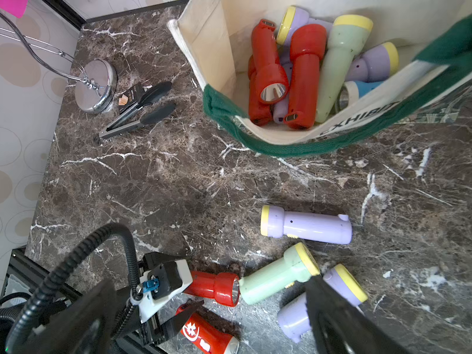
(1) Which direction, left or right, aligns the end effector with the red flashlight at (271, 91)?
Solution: right
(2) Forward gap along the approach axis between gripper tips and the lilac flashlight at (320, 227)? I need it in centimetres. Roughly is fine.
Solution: about 16 centimetres
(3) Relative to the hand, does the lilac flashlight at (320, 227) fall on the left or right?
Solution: right
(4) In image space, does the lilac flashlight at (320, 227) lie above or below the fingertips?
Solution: above
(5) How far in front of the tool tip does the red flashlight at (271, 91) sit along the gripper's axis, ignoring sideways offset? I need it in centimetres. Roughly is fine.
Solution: about 24 centimetres
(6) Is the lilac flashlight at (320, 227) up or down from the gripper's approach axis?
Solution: down
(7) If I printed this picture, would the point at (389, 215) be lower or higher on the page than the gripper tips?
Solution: higher
